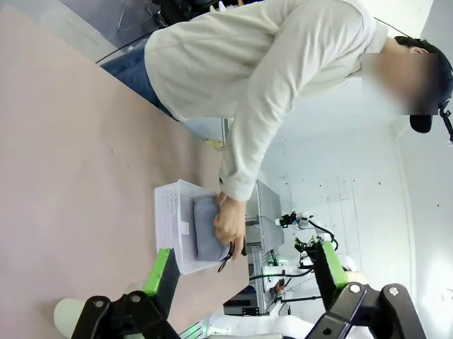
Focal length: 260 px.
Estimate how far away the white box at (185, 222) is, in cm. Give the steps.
Real size ≈ 21.4 cm
Edge pixels: (183, 180), (189, 273)
Apparent size = sqrt((189 - 183)^2 + (273 - 180)^2) = 93 px
Distance from the camera = focal length * real size / apparent size = 260 * 21.4 / 93 = 59.8 cm
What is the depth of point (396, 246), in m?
2.801
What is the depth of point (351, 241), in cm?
307.0
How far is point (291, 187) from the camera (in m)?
3.498
